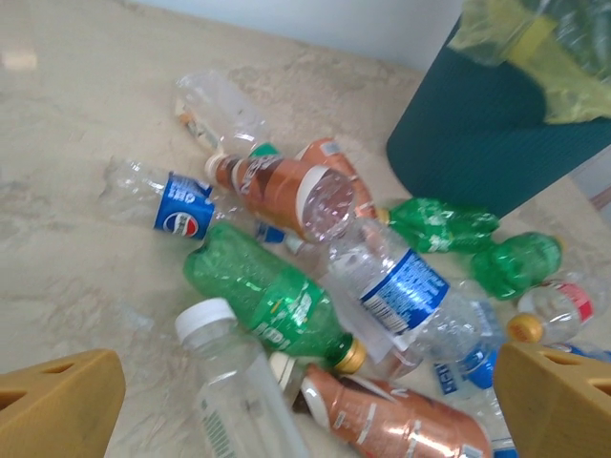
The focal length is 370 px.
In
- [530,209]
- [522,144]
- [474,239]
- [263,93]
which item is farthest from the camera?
[530,209]

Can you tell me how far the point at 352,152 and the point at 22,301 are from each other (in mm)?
395

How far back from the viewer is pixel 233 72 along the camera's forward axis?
0.519 m

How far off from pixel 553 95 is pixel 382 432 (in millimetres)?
297

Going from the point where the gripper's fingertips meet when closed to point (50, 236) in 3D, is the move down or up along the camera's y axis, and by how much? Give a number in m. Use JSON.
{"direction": "up", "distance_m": 0.027}

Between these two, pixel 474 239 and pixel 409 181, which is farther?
pixel 409 181

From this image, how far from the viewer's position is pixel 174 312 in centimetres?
29.2

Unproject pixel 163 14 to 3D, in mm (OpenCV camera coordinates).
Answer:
(-203, -312, 543)

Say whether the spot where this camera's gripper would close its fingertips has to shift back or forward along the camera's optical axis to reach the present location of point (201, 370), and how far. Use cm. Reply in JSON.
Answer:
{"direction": "forward", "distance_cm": 14.9}

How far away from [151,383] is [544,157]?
0.426 m

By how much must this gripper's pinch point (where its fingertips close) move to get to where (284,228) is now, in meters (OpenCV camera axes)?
(-0.014, -0.033, 0.182)

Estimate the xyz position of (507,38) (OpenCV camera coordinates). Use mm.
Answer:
(182, -166, 325)

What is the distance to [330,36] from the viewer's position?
0.672 metres

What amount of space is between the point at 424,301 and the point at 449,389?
4.35 inches

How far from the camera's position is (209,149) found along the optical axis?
1.264 feet

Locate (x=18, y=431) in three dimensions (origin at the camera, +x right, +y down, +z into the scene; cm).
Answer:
(-5.1, 3.7, 6.6)

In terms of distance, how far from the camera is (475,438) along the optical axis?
250mm

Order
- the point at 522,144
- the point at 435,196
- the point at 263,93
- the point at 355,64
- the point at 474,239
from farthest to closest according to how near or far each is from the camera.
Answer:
the point at 355,64, the point at 263,93, the point at 435,196, the point at 474,239, the point at 522,144

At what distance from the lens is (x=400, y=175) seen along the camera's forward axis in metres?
0.503

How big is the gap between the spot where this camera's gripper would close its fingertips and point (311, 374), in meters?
0.185

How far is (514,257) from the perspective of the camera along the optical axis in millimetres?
403

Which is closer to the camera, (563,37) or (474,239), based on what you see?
(563,37)

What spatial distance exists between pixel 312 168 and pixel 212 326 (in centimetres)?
12.9

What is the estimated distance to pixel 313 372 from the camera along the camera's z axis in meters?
0.266

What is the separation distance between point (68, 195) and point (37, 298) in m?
0.097

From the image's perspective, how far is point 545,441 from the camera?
72 mm

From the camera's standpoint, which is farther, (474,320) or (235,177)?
(235,177)
